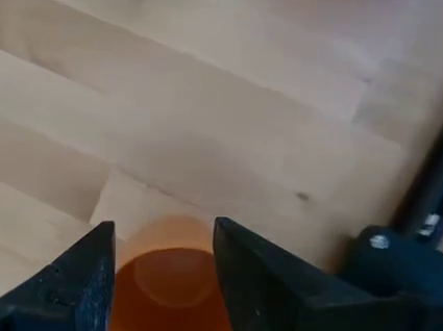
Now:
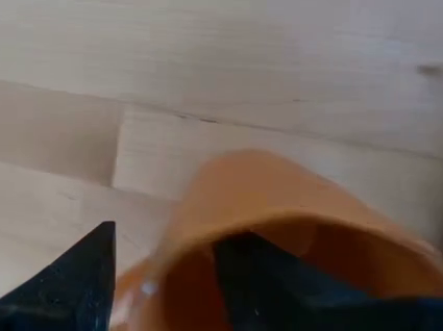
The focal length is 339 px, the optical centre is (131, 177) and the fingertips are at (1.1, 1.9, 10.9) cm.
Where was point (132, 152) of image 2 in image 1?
[108, 201]
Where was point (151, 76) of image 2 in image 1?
[131, 153]
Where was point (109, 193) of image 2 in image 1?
[85, 228]
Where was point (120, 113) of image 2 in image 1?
[106, 173]
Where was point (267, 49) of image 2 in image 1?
[209, 156]
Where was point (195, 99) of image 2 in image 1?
[157, 175]
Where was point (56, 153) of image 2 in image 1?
[53, 190]
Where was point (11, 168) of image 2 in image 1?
[14, 192]
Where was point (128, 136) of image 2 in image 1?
[108, 190]
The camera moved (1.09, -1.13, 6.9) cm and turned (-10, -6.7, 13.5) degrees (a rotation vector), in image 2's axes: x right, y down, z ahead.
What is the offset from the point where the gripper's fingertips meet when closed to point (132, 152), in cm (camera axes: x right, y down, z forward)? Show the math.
In image 1: (108, 201)
Lens distortion: small
Without the rotation = (108, 201) rotated by (10, 6.7, -13.5) degrees = (147, 142)
Disparity in x = 147 - 132 = 15 px
Pixels from centre = 147 - 131 = 16 px
Depth = (focal length × move right - pixels from centre × move ahead) / disparity = (339 × 1.09 - 16 × 6.9) / 15 = (369.51 - 110.4) / 15 = 259.11 / 15 = 17.3 cm
Right of the camera = (x - centre x) × depth / focal length = (132 - 131) × 17.3 / 339 = 0.1 cm
Down from the camera = (y - centre y) × depth / focal length = (152 - 177) × 17.3 / 339 = -1.3 cm
From the fingertips = (right, down, depth) - fingertips = (0.1, -1.3, 17.3) - (1.1, 1.9, 10.9) = (-1.0, -3.2, 6.4) cm
If I closed now, would that point be between the fingertips? no
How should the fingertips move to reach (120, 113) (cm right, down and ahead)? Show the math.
In image 1: (106, 173)
Lens distortion: small
Without the rotation = (106, 173) rotated by (10, 6.7, -13.5) degrees = (138, 115)
Disparity in x = 138 - 120 = 18 px
Pixels from centre = 138 - 131 = 7 px
Depth = (focal length × move right - pixels from centre × move ahead) / disparity = (339 × 1.09 - 7 × 6.9) / 18 = (369.51 - 48.3) / 18 = 321.21 / 18 = 17.8 cm
Right of the camera = (x - centre x) × depth / focal length = (120 - 131) × 17.8 / 339 = -0.6 cm
Down from the camera = (y - centre y) × depth / focal length = (113 - 177) × 17.8 / 339 = -3.4 cm
From the fingertips = (right, down, depth) - fingertips = (-0.6, -3.4, 17.8) - (1.1, 1.9, 10.9) = (-1.7, -5.3, 6.9) cm
If I closed now, would that point be between the fingertips? no
